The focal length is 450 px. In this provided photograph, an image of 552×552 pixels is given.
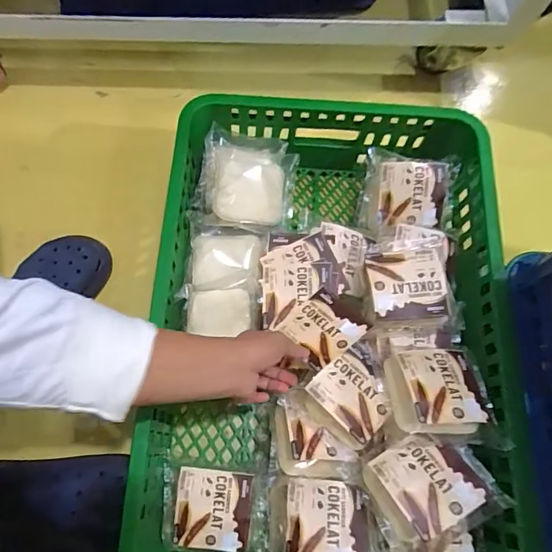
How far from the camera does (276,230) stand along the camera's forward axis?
64.9cm

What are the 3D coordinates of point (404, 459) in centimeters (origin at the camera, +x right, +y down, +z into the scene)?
(13.6, 19.8, 48.8)

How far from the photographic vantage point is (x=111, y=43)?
0.820m

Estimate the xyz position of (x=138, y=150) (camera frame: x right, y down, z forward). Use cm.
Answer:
(-23.9, -21.6, 77.9)

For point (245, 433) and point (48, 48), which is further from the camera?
point (48, 48)

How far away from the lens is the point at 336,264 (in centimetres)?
60.7

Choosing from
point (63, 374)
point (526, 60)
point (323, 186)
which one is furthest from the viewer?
point (526, 60)

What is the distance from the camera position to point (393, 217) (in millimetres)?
655

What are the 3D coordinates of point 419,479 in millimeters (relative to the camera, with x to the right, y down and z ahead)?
(149, 214, 475)

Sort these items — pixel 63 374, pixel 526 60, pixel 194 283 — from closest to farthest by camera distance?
pixel 63 374
pixel 194 283
pixel 526 60

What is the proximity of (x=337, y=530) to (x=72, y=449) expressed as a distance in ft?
1.186

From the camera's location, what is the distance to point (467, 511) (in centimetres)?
45.8

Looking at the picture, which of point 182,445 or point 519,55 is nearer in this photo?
point 182,445

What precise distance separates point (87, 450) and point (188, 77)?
2.200 ft

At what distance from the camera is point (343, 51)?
0.827 meters

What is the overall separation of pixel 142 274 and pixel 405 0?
0.788 m

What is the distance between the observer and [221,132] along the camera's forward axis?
0.669 metres

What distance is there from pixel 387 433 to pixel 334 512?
10.5 cm

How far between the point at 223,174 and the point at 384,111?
0.237 m

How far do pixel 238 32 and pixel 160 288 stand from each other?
0.424 metres

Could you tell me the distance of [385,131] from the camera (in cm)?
68.2

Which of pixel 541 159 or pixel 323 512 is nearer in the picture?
pixel 323 512

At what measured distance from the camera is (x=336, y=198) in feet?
2.479
